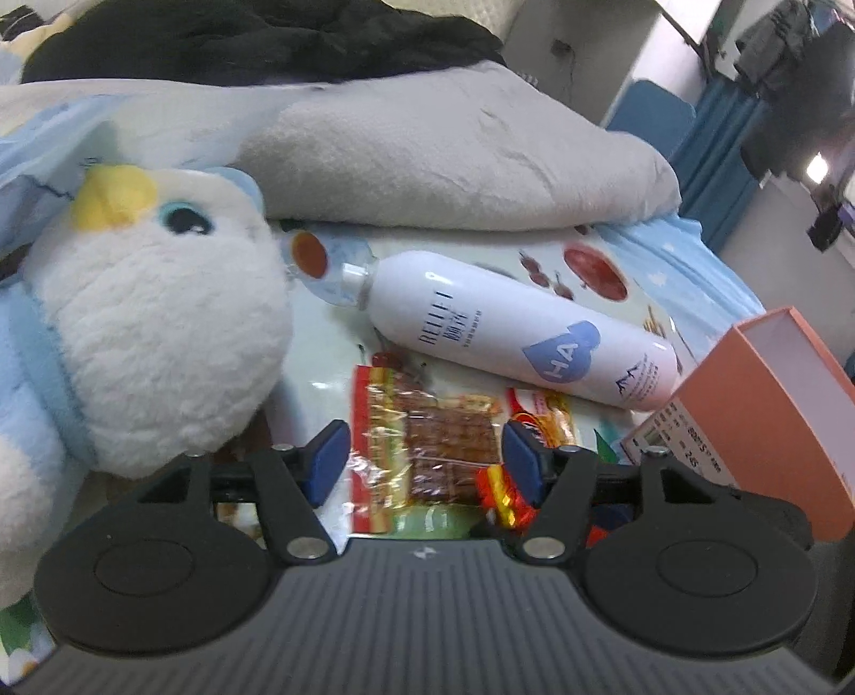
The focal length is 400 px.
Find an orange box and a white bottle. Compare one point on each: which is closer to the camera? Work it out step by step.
Orange box: at (761, 418), depth: about 15.9 cm
White bottle: at (437, 305), depth: about 21.2 cm
Comparison: 15.9 < 21.2
Closer to the camera: orange box
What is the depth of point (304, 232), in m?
0.29
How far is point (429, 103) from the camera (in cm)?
38.4
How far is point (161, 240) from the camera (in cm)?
10.4
